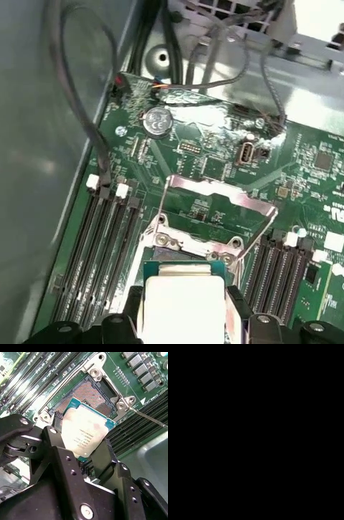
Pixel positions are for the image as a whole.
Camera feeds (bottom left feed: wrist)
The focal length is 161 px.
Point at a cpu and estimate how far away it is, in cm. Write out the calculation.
Pixel: (85, 433)
Edge pixels: (63, 418), (100, 442)
Apparent size = sqrt((100 - 63)^2 + (442 - 418)^2) = 44 px
True size ≈ 4.2 cm
Distance from the camera = focal length * true size / apparent size = 161 * 4.2 / 44 = 15.4 cm
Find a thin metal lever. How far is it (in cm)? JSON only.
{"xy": [158, 422], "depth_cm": 13.7}
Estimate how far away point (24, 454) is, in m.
0.10
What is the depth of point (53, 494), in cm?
7.1
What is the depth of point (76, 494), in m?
0.07
